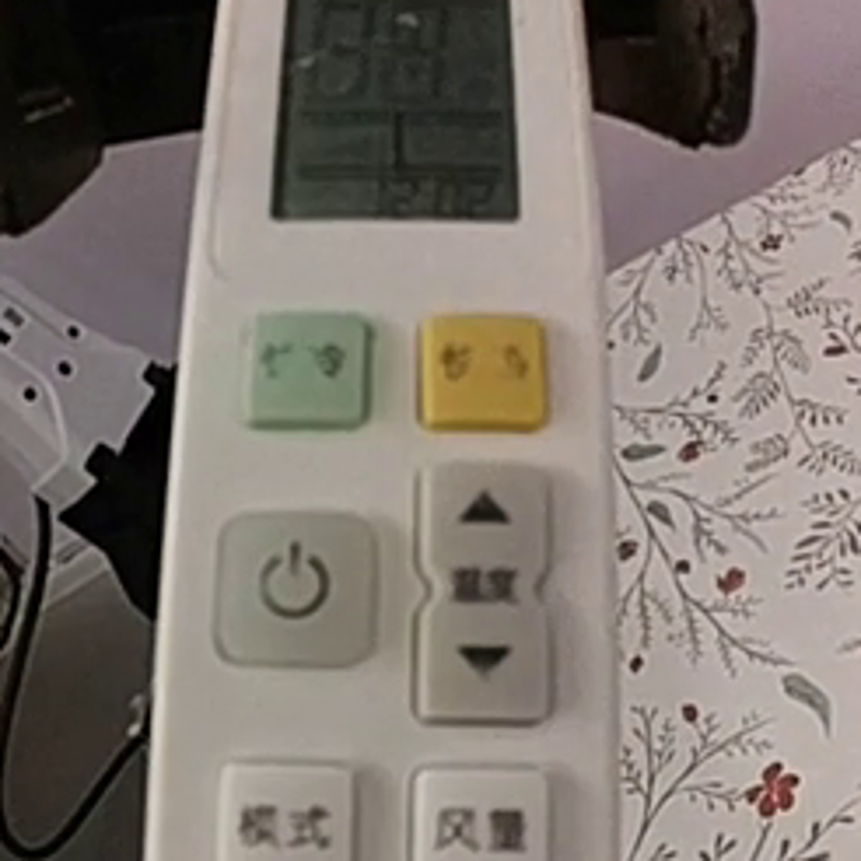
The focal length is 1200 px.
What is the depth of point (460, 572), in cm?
8.8
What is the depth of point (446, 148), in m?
0.097
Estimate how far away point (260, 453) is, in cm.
9.1
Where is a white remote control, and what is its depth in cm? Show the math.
Location: (383, 838)
Edge pixels: (159, 660), (614, 671)
Apparent span = sqrt((614 - 159)^2 + (671 - 660)^2) = 455 px
Physical span ≈ 3.4 cm
Depth = focal length * physical span / apparent span = 1200 * 3.4 / 455 = 9.0 cm
